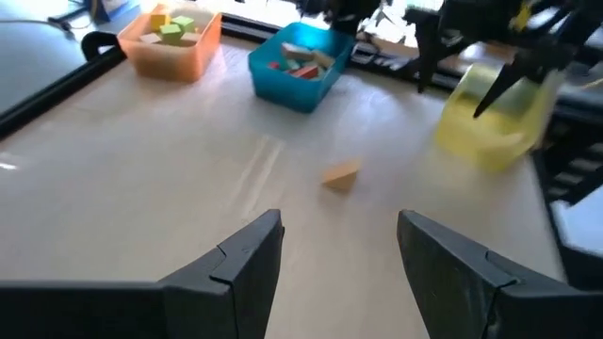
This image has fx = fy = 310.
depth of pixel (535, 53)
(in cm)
~30.2 centimeters
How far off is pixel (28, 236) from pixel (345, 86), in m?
~0.501 meters
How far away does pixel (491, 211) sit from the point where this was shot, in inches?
~16.1 inches
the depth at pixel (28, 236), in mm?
~320 millimeters
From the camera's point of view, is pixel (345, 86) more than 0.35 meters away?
Yes
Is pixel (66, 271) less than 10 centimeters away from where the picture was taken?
No
